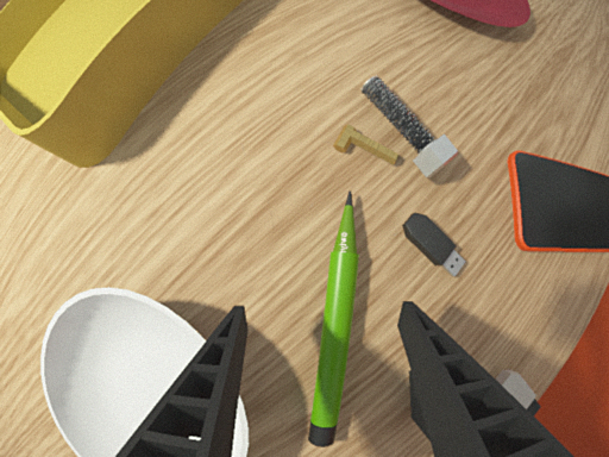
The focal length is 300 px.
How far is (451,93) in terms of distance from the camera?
0.18m

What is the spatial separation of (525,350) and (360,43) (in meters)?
0.25

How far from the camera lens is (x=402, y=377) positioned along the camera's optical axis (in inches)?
6.19

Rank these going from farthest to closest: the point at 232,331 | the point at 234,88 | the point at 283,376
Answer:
the point at 234,88
the point at 283,376
the point at 232,331

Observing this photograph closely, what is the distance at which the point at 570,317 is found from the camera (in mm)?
163

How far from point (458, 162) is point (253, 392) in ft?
0.64

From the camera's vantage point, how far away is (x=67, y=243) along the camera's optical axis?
0.541ft

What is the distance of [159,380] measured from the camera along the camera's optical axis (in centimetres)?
15.0

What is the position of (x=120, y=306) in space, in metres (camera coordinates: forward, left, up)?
(0.140, 0.102, -0.043)

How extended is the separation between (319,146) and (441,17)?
179mm

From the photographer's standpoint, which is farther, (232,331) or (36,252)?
(36,252)

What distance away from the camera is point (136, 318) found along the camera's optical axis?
5.79 inches

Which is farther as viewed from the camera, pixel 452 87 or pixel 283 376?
pixel 452 87

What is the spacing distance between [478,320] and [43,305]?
30.7cm

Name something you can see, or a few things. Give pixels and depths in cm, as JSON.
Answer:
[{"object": "hex key", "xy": [363, 143], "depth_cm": 17.0}, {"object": "bowl", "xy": [115, 368], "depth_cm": 15.0}, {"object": "bolt", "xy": [410, 127], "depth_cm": 16.1}, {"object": "phone", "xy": [558, 205], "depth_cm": 16.7}, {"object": "plug", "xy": [433, 243], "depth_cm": 15.9}, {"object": "marker", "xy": [336, 332], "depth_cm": 14.6}]

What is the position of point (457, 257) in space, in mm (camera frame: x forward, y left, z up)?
(161, -91, -17)

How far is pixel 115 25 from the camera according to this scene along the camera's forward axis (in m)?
0.19

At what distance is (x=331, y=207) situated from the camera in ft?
0.56
